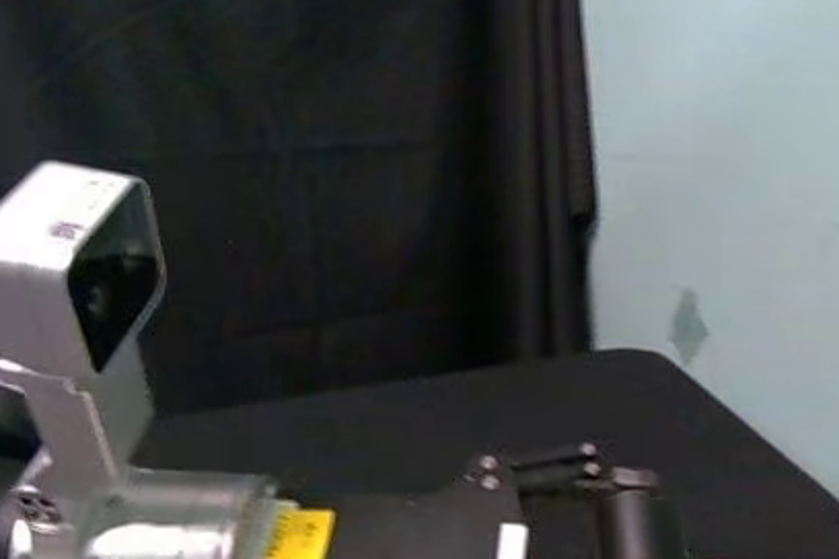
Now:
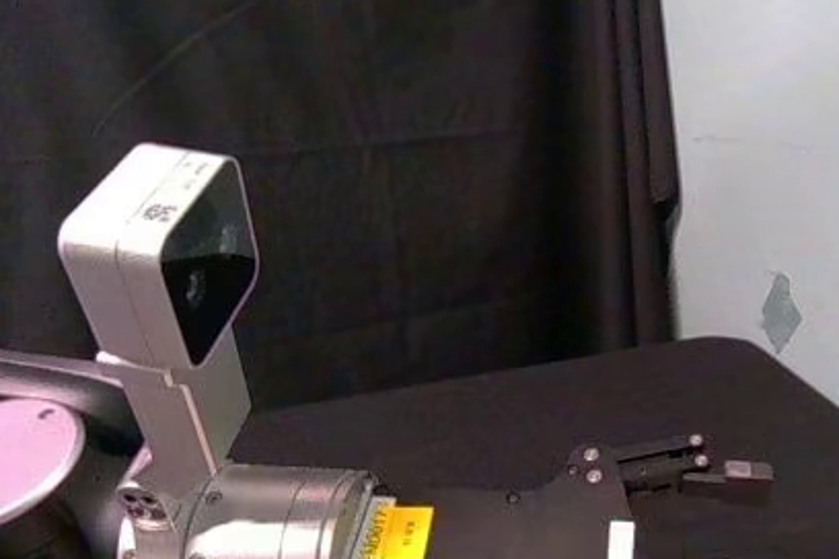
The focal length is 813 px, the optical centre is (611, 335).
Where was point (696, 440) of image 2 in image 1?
[587, 449]
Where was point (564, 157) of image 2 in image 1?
[485, 168]
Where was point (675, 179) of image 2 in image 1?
[593, 193]
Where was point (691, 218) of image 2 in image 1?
[608, 232]
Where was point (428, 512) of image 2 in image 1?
[329, 516]
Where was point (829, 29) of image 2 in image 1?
[736, 60]
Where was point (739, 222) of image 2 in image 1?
[652, 239]
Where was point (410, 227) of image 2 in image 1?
[328, 232]
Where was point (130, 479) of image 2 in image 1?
[27, 483]
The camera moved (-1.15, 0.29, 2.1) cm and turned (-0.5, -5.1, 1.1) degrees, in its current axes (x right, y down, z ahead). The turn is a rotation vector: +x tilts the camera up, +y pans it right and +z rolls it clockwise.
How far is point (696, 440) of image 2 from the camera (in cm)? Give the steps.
Same point in image 1: (587, 449)
Lens distortion: small
Corrected for the turn = (587, 449) rotated by (0.5, 5.1, -1.1) degrees = (662, 442)
Shift in x = 662 - 696 = -34 px
Pixels from centre = 662 - 611 = 51 px
Depth = (focal length * move right - pixels from centre * move ahead) / shift = (813 * (-1.15) - 51 * 2.1) / (-34) = (-934.95 - 107.1) / (-34) = -1042.05 / (-34) = 30.6 cm
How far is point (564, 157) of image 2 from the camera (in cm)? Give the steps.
Same point in image 1: (485, 168)
Lens distortion: small
Corrected for the turn = (485, 168) rotated by (0.5, 5.1, -1.1) degrees = (555, 164)
Shift in x = 555 - 564 = -9 px, too small to triangulate
Depth ~ 93.4 cm
